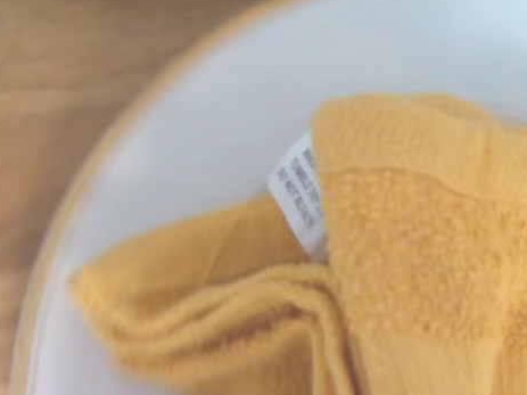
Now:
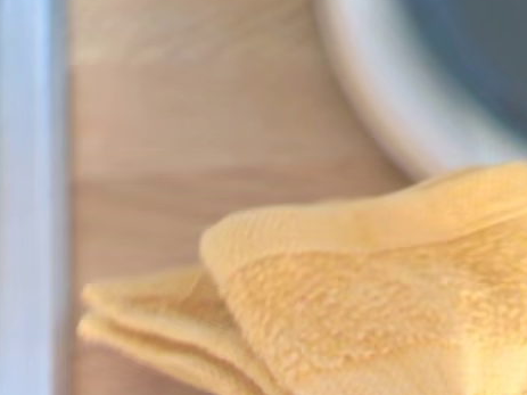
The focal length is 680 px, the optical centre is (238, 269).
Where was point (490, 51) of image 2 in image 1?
out of view
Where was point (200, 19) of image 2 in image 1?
out of view
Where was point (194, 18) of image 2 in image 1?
out of view
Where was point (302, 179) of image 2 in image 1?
out of view
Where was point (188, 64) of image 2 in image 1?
out of view
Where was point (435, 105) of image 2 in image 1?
out of view
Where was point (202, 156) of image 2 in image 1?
out of view
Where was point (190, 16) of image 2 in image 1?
out of view
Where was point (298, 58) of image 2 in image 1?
out of view
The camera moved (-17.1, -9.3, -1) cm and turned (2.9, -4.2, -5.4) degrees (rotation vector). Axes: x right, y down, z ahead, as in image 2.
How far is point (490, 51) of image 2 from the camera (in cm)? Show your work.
Match in image 1: out of view, so can't triangulate
Depth ≈ 25.5 cm
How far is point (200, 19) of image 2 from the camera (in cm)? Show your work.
Match in image 1: out of view, so can't triangulate
Depth ≈ 27.5 cm
